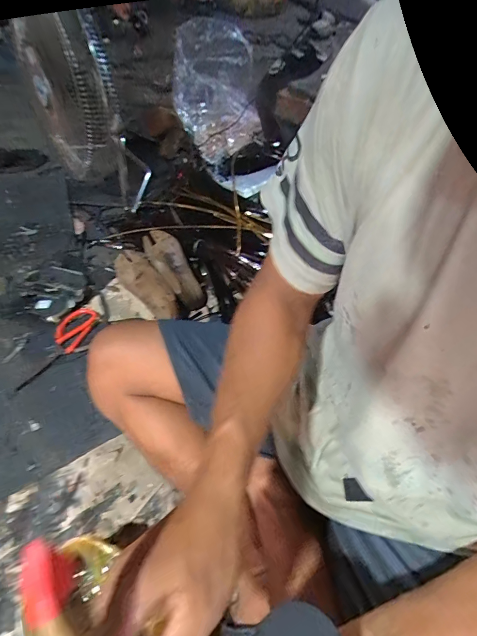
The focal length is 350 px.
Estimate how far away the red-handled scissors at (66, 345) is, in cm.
68.7
